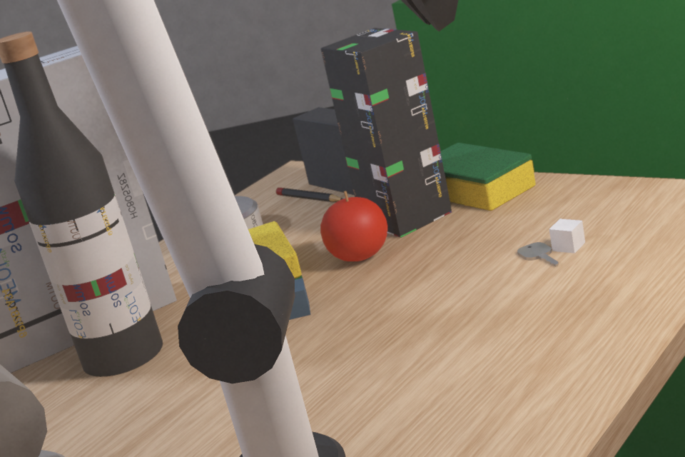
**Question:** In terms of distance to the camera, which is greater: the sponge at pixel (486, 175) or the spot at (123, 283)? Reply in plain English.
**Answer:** Between the sponge at pixel (486, 175) and the spot at (123, 283), the one lying at greater depth is the sponge at pixel (486, 175).

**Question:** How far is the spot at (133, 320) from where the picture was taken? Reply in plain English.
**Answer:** The distance between the lens and the spot at (133, 320) is 90.5 cm.

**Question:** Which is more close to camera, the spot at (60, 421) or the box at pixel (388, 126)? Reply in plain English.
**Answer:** Measured from the camera, the closer of the spot at (60, 421) and the box at pixel (388, 126) is the spot at (60, 421).

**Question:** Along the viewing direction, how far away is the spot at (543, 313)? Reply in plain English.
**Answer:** By my estimate, the spot at (543, 313) is 84.7 cm from the camera.

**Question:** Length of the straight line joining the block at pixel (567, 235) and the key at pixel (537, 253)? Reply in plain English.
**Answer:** The estimated distance from the key at pixel (537, 253) to the block at pixel (567, 235) is 3.2 cm.

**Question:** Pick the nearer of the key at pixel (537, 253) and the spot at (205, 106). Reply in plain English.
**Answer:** Checking the key at pixel (537, 253) against the spot at (205, 106), the one with less depth is the key at pixel (537, 253).

